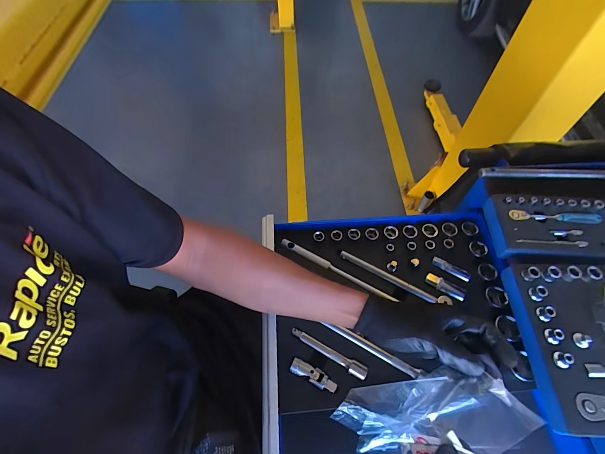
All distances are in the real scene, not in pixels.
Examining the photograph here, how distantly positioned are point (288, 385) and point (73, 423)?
0.854 feet

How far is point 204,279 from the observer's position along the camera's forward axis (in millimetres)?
384

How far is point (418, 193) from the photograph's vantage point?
1.71 m

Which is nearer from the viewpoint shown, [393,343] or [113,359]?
[113,359]

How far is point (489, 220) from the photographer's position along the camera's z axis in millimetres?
453

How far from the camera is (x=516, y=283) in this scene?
38.2 centimetres

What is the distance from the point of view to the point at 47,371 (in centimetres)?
20.6

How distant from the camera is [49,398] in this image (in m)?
0.20

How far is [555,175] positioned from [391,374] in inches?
17.24

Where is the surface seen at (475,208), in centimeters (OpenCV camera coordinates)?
(33.1, -3.5, 55.7)

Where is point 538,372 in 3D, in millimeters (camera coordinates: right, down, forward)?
(276, 169, 332)

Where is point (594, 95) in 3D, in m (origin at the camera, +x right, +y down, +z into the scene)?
(0.854, -0.383, 0.848)

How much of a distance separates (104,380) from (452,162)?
1.58m

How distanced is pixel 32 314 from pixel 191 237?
0.17 m

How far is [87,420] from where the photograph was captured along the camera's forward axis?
23.0 cm

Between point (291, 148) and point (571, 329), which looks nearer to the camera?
point (571, 329)

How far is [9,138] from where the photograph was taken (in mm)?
200

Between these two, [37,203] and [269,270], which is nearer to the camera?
[37,203]

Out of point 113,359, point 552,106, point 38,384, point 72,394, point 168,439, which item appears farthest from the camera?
point 552,106

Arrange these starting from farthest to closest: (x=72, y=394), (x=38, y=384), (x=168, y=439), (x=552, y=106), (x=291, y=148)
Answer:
(x=291, y=148), (x=552, y=106), (x=168, y=439), (x=72, y=394), (x=38, y=384)

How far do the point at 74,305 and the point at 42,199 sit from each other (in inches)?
3.24

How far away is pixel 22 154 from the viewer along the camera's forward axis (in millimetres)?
204

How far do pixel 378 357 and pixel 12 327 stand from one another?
0.41 metres
